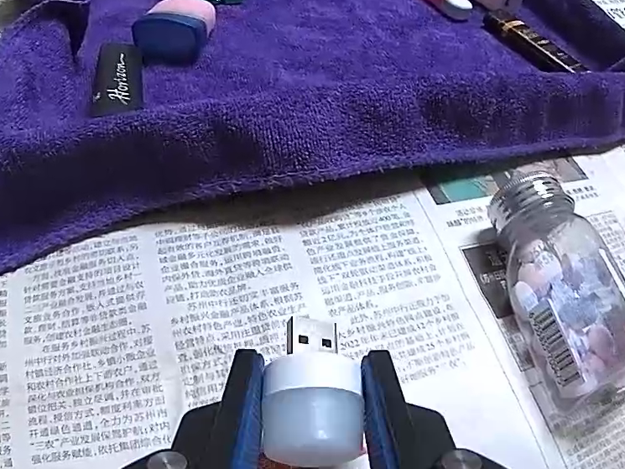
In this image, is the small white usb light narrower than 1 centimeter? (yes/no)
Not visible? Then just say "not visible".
No
